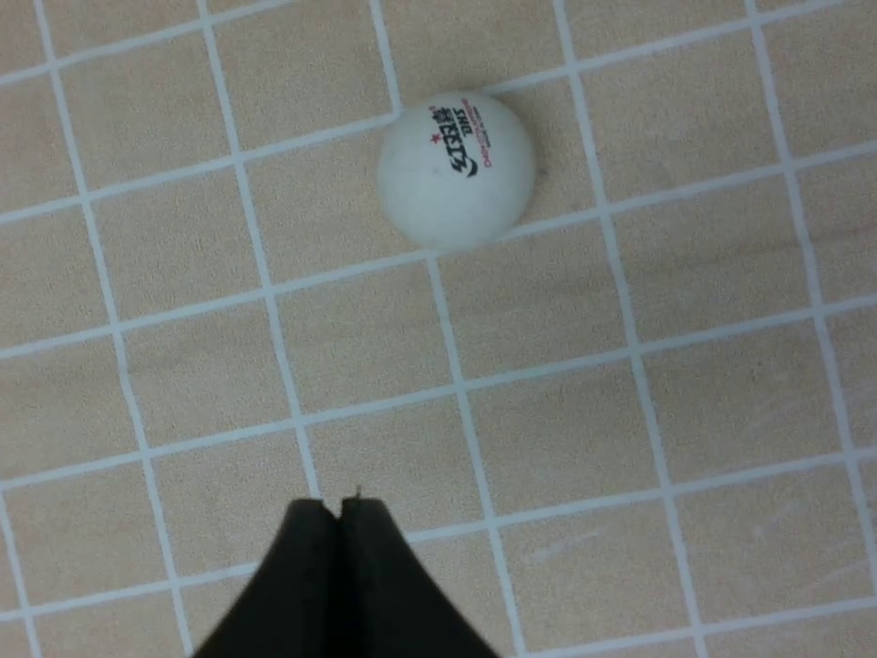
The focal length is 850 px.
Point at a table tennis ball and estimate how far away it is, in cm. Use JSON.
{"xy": [455, 164], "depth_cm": 20.1}
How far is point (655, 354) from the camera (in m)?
0.233
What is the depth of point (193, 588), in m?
0.253
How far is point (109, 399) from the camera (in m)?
0.254
